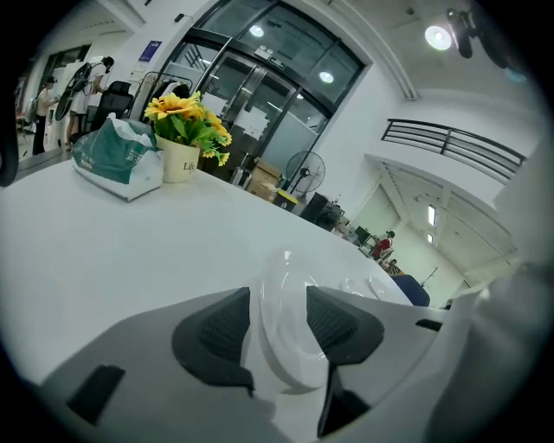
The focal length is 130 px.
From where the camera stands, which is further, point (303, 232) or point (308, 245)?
point (303, 232)

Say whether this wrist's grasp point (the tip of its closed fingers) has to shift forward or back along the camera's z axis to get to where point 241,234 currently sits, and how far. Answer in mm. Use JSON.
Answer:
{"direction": "forward", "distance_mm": 105}

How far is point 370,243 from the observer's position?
13.832 ft

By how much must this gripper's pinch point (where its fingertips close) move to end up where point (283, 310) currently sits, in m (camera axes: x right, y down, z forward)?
(0.001, 0.047, 0.026)

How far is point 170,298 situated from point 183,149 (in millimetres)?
246

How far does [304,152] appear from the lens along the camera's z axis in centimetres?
265.9

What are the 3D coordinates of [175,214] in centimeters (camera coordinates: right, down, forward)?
(-14.5, -1.5, 16.1)

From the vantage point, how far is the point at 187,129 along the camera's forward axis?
0.661 ft

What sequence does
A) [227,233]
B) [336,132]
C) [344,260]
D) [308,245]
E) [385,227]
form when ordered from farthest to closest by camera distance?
[385,227], [336,132], [344,260], [308,245], [227,233]

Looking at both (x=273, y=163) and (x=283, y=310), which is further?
(x=273, y=163)

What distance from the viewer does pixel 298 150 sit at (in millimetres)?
2644

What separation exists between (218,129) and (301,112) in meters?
2.98

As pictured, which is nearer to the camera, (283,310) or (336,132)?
(283,310)

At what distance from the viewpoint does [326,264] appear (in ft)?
0.97

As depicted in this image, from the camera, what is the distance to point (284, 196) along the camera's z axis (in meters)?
2.14

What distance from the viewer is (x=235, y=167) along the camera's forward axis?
8.298 feet

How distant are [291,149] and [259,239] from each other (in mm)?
2924

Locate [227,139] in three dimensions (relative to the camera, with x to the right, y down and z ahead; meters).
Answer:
(-0.117, -0.204, 0.271)

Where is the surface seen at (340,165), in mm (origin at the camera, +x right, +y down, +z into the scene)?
(1501, -1367, 2705)

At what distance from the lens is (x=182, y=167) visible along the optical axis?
21.4 centimetres

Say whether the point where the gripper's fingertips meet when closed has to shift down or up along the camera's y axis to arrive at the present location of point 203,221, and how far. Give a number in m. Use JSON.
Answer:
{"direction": "up", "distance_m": 0.057}

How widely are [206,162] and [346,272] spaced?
2910 millimetres

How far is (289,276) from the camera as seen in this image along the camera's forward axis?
0.19 meters

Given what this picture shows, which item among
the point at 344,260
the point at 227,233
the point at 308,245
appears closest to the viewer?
the point at 227,233

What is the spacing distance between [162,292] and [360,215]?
468.4cm

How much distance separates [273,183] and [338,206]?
1.46 m

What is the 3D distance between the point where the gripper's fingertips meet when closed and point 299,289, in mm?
85
